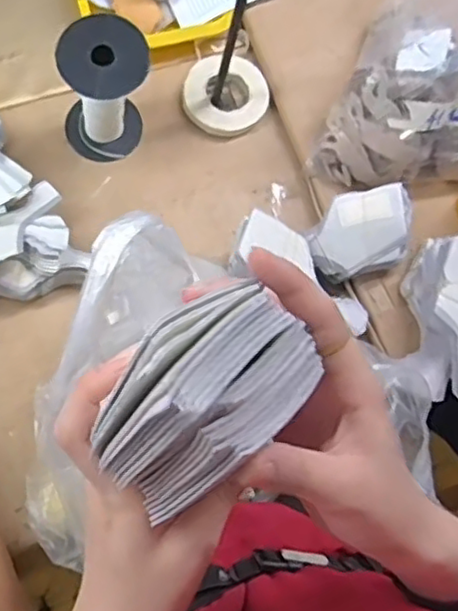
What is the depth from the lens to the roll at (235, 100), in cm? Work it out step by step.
Edge pixels: (181, 96), (270, 96)
Real size across the line of sight ≈ 11.4 cm
Size in the image = 270 − 181 = 89 px
Focal length ≈ 650 px
Distance from the camera = focal length × real size ÷ size in the image = 650 × 11.4 ÷ 89 = 83.3 cm
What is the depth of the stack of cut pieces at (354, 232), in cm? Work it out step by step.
Edge pixels: (309, 238), (410, 238)
Real size across the line of sight ≈ 11.4 cm
Size in the image = 410 − 309 = 101 px
Distance from the camera = focal length × real size ÷ size in the image = 650 × 11.4 ÷ 101 = 73.4 cm
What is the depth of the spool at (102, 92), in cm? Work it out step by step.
Edge pixels: (94, 14), (115, 161)
Real size across the line of sight ≈ 17.3 cm
Size in the image = √((115 − 94)² + (161 − 14)²) = 148 px
Distance from the camera = focal length × real size ÷ size in the image = 650 × 17.3 ÷ 148 = 76.0 cm
